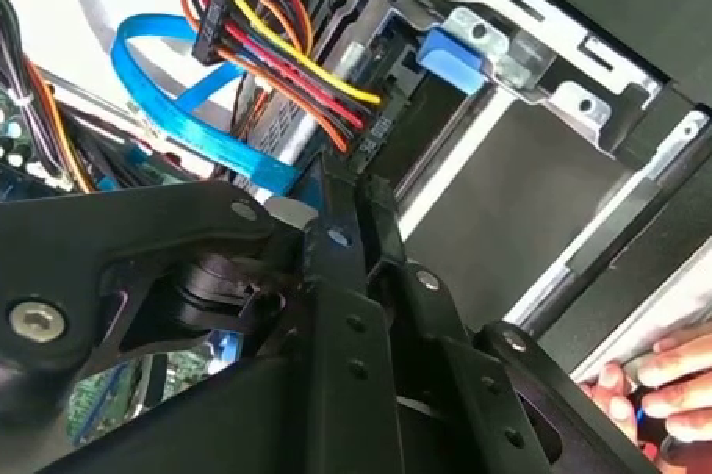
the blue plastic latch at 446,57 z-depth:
5.9 inches.
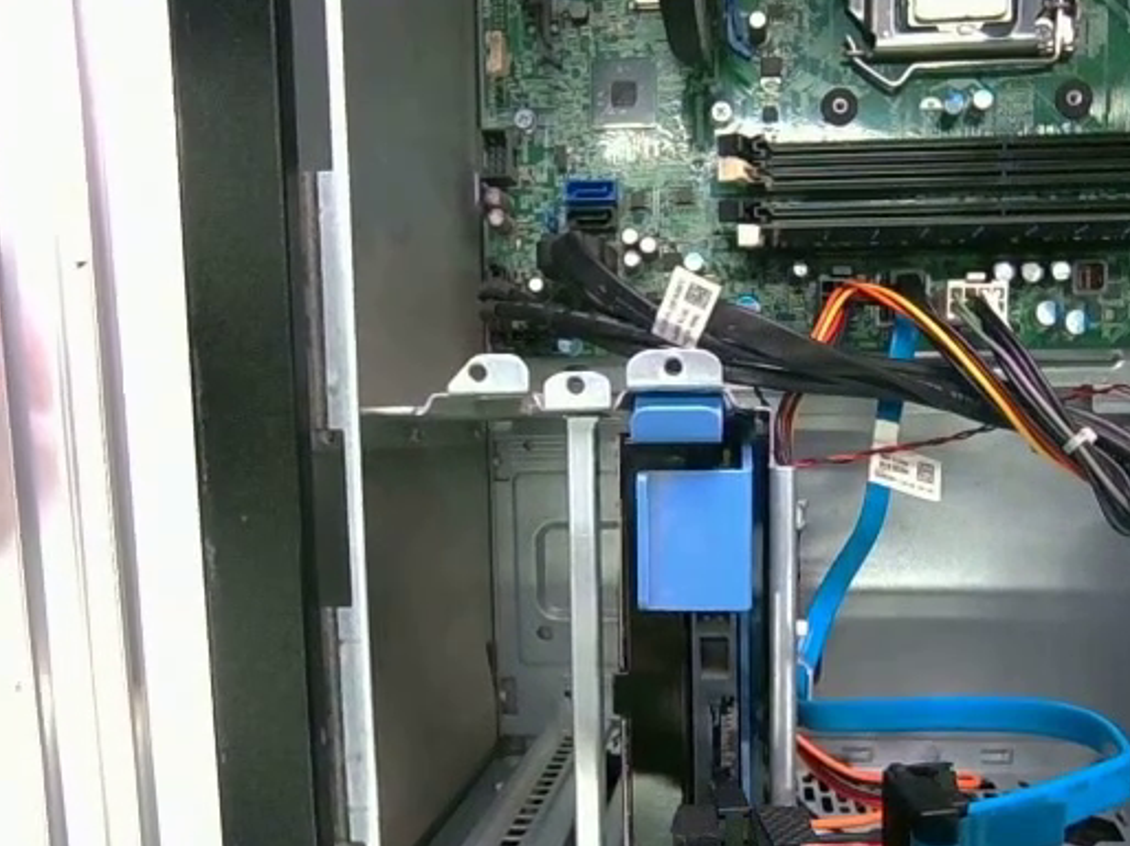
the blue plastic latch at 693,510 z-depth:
6.3 inches.
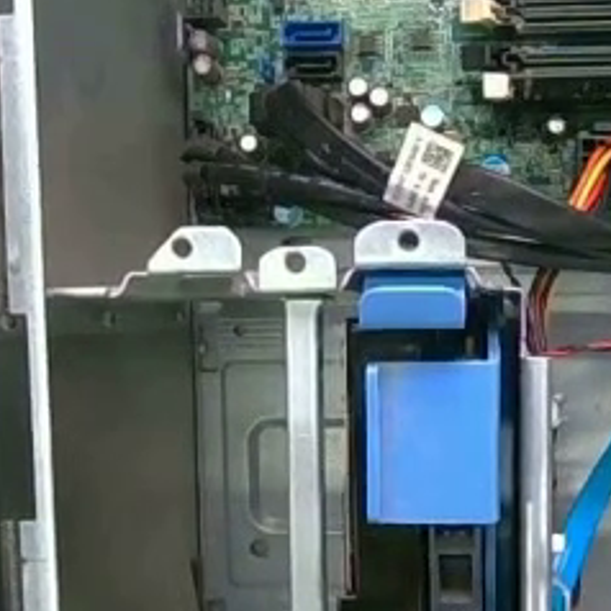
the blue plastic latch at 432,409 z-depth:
6.4 inches.
